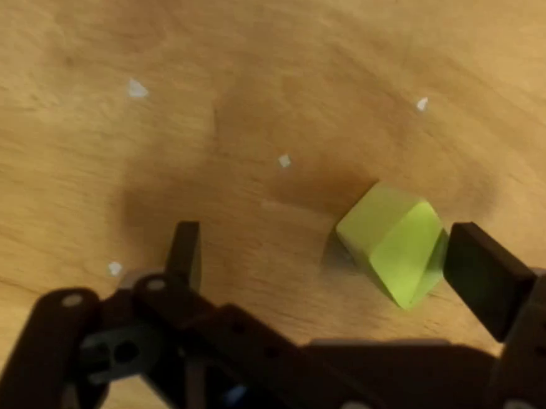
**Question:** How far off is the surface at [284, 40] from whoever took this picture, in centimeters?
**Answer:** 18.3

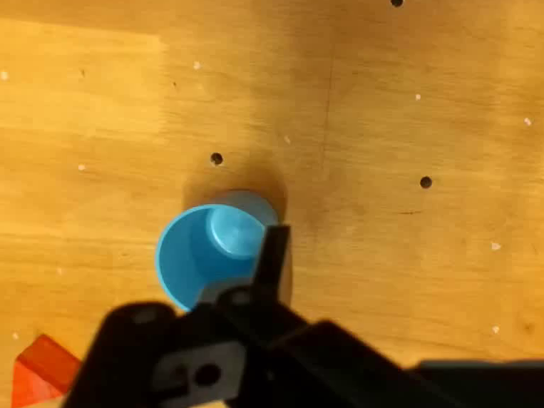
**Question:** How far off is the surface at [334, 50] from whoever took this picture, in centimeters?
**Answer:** 37.9

